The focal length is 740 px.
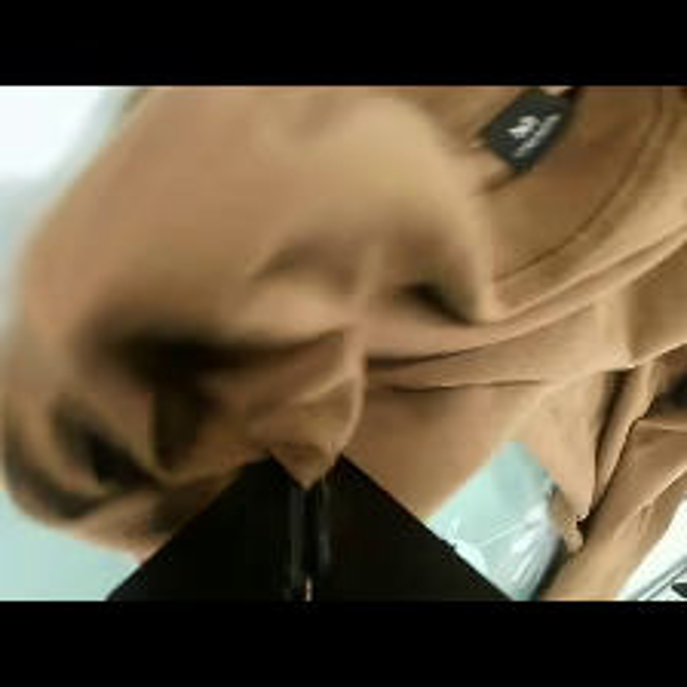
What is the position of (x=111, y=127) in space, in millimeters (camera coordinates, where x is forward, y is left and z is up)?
(132, 37, 41)

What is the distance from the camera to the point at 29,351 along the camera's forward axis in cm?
13.7

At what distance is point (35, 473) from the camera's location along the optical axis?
15.0cm

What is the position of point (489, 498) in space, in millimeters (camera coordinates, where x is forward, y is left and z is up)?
(323, -74, -63)

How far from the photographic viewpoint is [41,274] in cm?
13.2

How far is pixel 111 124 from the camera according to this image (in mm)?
132

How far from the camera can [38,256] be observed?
131 mm

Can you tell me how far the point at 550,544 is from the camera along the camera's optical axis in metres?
0.407

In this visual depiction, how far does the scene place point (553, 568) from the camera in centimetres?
42.9

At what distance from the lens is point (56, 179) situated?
130 millimetres

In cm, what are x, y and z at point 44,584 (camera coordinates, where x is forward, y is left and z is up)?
(17.0, 6.4, -5.3)

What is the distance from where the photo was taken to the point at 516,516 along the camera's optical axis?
35.4 centimetres
